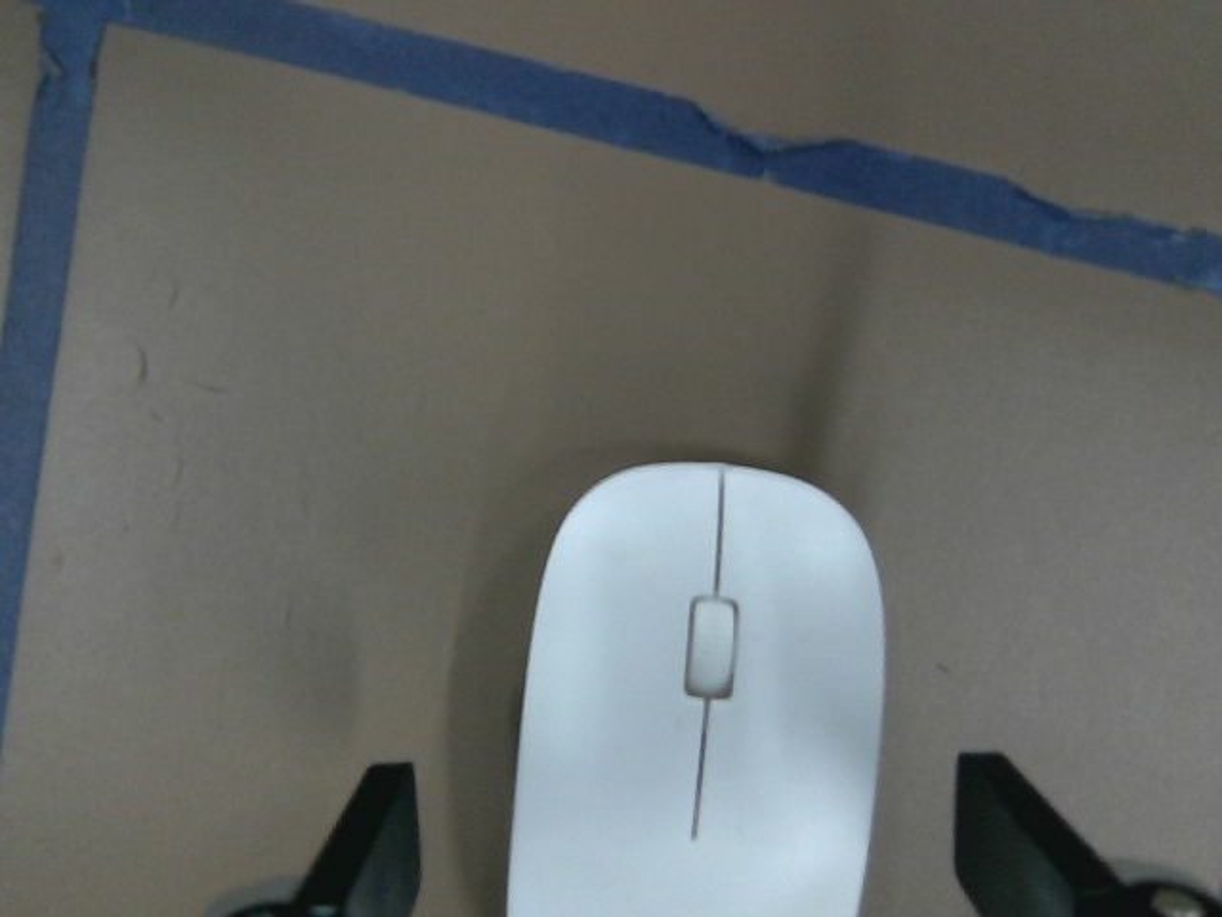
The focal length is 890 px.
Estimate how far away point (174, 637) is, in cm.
16.3
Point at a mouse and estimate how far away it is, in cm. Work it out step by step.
Location: (701, 702)
Edge pixels: (526, 685), (880, 703)
Apparent span = sqrt((880 - 526)^2 + (703 - 685)^2) = 354 px
True span: about 6.0 cm
Depth = focal length * true span / apparent span = 890 * 6.0 / 354 = 15.1 cm
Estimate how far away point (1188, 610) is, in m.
0.159
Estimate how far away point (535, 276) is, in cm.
15.2
